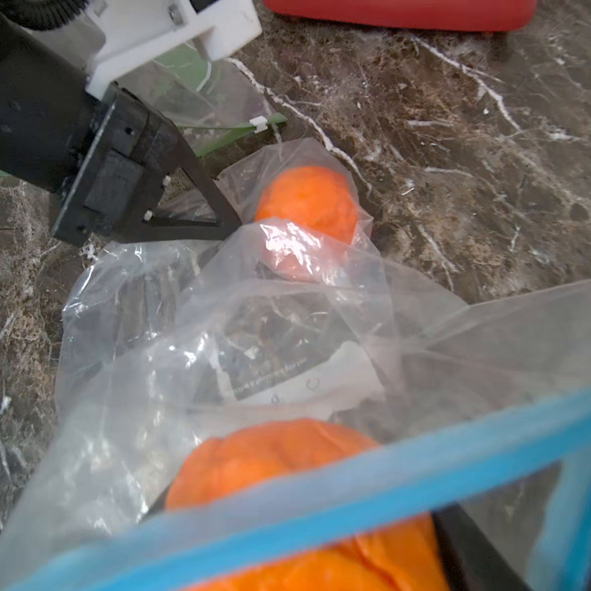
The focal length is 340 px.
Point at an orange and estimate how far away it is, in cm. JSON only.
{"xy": [307, 196], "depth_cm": 22.1}
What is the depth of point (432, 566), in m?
0.063
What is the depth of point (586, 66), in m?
0.341
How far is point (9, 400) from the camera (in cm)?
24.6
